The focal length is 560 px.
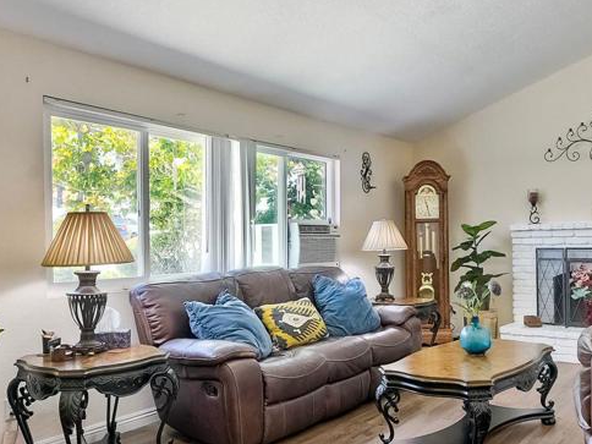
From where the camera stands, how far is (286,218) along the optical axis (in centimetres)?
500

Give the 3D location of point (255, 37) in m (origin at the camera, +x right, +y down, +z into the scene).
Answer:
(-0.25, -1.19, 3.70)

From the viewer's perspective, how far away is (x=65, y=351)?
282 cm

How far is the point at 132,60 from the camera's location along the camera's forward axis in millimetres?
3693

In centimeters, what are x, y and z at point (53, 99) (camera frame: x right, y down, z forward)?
(-134, -68, 333)

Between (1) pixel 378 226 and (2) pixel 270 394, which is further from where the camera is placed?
(1) pixel 378 226

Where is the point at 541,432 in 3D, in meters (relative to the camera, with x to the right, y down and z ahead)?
(1.46, 1.25, 3.19)

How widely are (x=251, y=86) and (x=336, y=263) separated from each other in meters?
1.94

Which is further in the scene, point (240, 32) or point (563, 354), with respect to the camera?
point (563, 354)

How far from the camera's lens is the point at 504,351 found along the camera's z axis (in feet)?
10.7

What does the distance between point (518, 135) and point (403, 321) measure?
2723 mm

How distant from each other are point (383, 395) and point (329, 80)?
2643mm

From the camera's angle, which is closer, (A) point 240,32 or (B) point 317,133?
(A) point 240,32

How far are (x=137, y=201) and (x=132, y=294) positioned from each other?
2.11 ft

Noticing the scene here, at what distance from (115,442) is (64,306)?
0.81m

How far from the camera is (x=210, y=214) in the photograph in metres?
4.23

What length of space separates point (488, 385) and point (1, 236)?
2587 mm

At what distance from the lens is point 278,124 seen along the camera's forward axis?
4870mm

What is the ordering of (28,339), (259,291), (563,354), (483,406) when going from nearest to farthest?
(483,406) < (28,339) < (259,291) < (563,354)

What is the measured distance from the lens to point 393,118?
18.7 feet

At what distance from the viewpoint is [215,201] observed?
4253 mm

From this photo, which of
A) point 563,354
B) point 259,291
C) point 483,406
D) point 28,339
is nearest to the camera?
point 483,406

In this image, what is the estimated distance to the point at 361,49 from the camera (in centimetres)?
423
